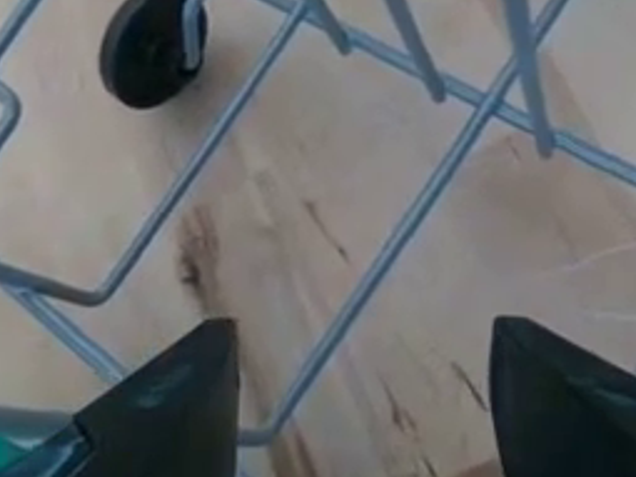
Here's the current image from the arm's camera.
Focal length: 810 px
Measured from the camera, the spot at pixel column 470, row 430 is 9.1 inches away.
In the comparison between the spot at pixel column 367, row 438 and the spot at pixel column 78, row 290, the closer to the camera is the spot at pixel column 367, row 438.
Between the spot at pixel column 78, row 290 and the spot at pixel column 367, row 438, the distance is 4.4 inches.
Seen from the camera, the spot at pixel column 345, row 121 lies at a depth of 10.6 inches.
